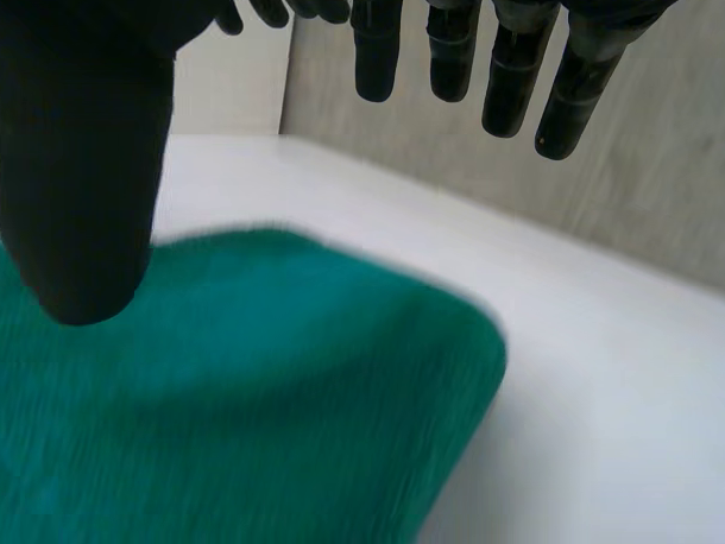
How far back is the point at [567, 266] relative to the point at [631, 321], as seen by the camera? -> 95 millimeters
Estimate how far from the lens the point at [691, 152] is. -> 508 millimeters
In this picture, how far from the camera is the point at [392, 207]? -> 622 millimeters
How far do you reckon the point at [675, 255] is from the point at [650, 219]? -> 50 millimeters
